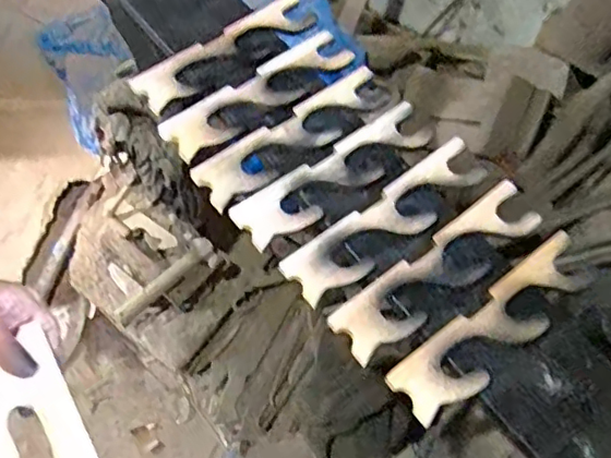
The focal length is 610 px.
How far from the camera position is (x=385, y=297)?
28.42 inches

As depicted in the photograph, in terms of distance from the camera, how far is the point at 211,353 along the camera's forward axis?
1.407 metres

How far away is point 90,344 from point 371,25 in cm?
118.2

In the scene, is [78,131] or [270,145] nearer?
[270,145]

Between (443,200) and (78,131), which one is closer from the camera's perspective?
(443,200)

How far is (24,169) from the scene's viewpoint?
5.350 ft

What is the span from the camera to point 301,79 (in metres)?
0.872

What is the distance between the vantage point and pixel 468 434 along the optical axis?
82.6 centimetres

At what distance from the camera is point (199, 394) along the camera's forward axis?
1.394 meters

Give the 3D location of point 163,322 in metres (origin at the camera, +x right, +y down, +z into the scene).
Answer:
(-0.332, 0.217, 1.419)

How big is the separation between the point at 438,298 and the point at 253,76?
395mm

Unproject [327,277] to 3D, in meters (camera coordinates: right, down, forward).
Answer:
(0.026, 0.058, 0.730)

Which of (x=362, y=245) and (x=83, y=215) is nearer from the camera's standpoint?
(x=362, y=245)

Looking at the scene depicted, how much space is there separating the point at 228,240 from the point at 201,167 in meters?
0.692

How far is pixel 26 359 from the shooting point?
45.1cm

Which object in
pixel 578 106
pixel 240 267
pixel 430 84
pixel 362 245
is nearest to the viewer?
pixel 362 245

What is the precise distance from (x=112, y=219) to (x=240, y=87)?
723mm

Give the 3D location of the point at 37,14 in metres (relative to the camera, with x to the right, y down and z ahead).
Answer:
(-0.794, -0.636, 1.793)

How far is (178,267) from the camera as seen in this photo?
136.0cm

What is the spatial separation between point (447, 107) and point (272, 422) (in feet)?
2.720

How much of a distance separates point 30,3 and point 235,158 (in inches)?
54.01

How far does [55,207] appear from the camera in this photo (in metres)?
1.560

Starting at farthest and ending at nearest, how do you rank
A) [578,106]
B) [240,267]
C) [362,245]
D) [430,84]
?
[430,84], [240,267], [578,106], [362,245]
